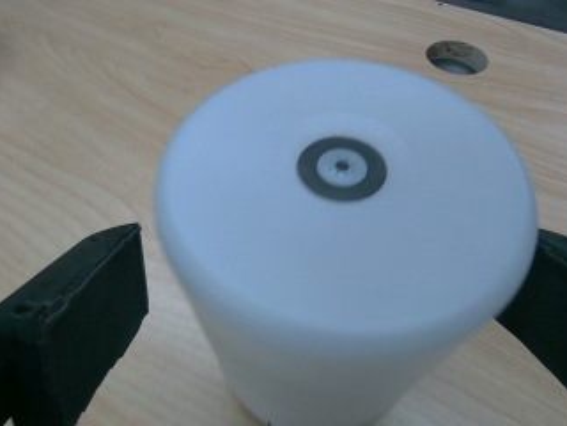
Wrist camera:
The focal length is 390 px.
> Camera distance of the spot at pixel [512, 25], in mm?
339 millimeters or so.
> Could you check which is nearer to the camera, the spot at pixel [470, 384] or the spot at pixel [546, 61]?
It's the spot at pixel [470, 384].
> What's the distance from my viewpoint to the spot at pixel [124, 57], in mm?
320 millimeters, roughly.
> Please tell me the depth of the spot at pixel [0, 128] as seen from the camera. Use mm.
Its depth is about 271 millimeters.
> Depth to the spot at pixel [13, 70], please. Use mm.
Maybe 313 millimeters.
